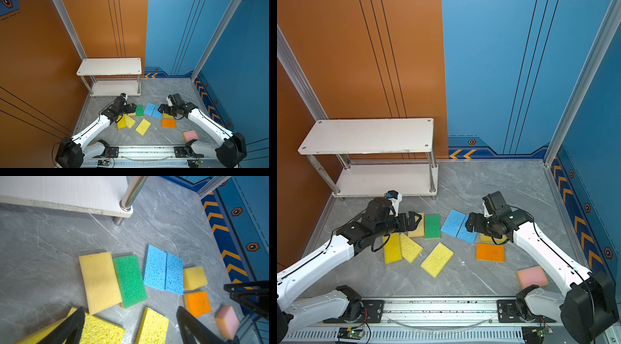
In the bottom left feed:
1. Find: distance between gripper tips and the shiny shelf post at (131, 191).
20.3 centimeters
